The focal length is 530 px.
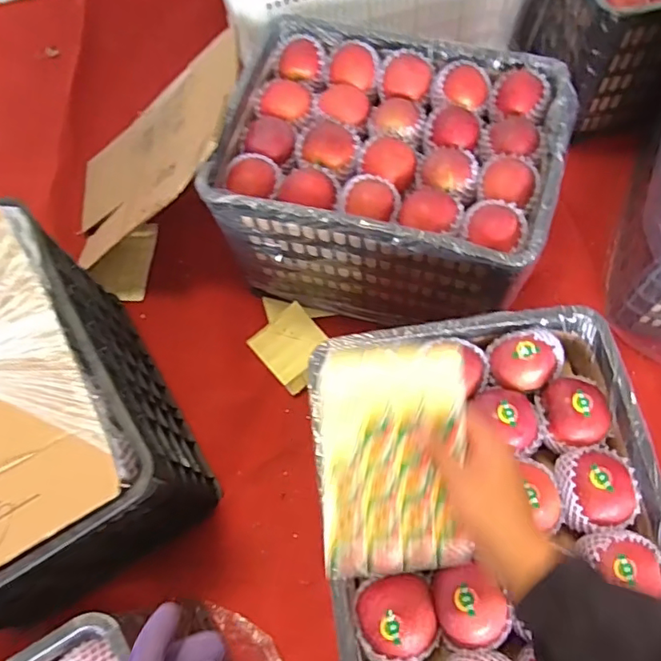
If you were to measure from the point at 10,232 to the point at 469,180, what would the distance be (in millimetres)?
643

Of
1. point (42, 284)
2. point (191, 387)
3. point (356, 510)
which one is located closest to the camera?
point (356, 510)

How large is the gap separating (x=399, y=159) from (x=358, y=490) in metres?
0.56

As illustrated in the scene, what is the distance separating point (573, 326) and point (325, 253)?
15.51 inches

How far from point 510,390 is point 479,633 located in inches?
11.21

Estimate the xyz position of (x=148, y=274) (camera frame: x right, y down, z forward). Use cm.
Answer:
(-35.5, -10.8, 108.9)

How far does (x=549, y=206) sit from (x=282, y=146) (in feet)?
1.35

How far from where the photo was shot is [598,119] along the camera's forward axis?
1105 millimetres

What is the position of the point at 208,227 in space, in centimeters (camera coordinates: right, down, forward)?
(-23.4, -19.8, 107.3)

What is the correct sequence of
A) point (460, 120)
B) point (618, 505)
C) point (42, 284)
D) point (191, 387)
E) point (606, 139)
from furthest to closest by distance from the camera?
point (606, 139), point (191, 387), point (460, 120), point (42, 284), point (618, 505)

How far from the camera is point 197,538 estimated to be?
88.3 cm

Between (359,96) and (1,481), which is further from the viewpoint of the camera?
(359,96)

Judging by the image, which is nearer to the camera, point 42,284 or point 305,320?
point 42,284

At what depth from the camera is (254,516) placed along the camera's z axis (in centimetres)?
89.0

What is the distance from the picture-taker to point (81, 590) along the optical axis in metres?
0.77

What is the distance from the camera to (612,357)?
25.20 inches

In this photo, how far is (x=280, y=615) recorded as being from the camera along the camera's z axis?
82.7 centimetres

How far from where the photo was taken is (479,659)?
535 mm

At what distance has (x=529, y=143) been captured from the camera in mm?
804

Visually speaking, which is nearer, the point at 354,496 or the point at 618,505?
the point at 354,496

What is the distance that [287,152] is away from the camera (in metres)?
0.85

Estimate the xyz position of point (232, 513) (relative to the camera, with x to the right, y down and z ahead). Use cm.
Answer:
(-16.3, 31.0, 89.4)

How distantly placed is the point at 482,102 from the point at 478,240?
0.27 metres
